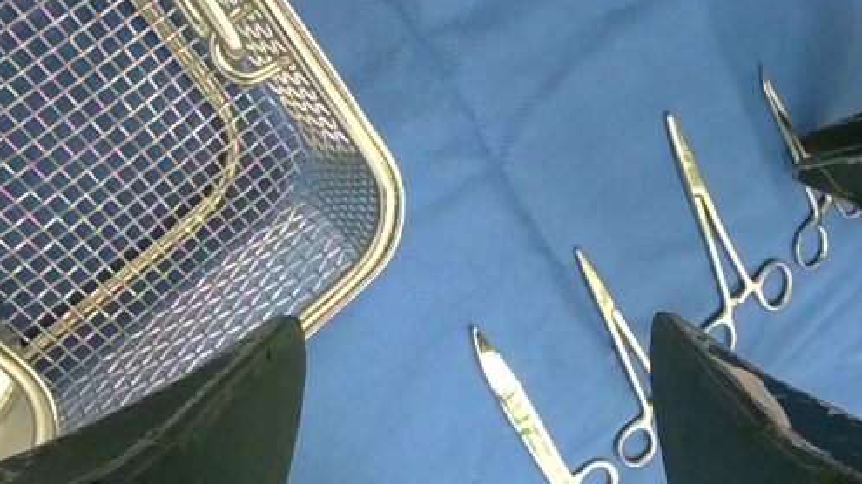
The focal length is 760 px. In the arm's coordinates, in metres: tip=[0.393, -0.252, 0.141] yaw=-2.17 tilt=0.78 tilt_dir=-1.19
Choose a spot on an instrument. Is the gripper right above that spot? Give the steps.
Instrument: pixel (566, 481)
Going straight down, the gripper lands at: (365, 255)
Gap right in the image ≈ 0.120 m
Gap up in the image ≈ -0.147 m
Image right, in the arm's axes = (cos(yaw), sin(yaw)) = (cos(-2.17), sin(-2.17)) = (-0.564, -0.826)
Image up, in the arm's axes = (-sin(yaw), cos(yaw)) = (0.826, -0.564)
Move = gap right × image right + gap up × image up = 0.120 × (-0.564, -0.826) + (-0.147) × (0.826, -0.564) = (-0.189, -0.016) m
Goal = tip + move = (0.393, -0.252) + (-0.189, -0.016) = (0.204, -0.268) m
Distance to move = √((-0.189)² + (-0.016)²) = 0.190 m
Lined up (within 0.02 m)? 0.190 ≥ 0.02, so no
